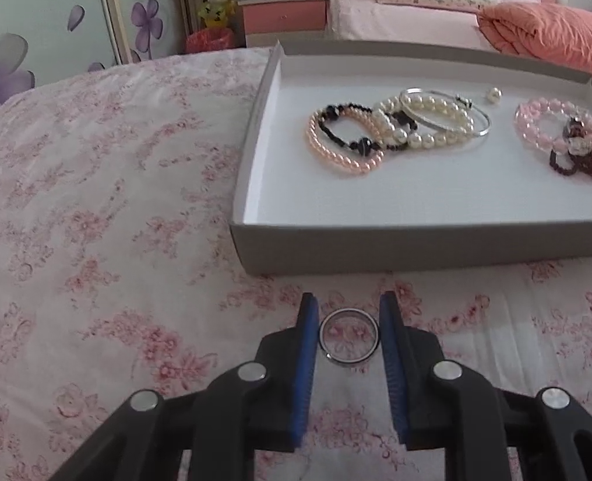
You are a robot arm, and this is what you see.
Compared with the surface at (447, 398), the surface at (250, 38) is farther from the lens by 160.8 cm.
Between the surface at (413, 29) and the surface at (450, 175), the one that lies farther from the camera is the surface at (413, 29).
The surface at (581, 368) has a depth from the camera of 11.7 cm.
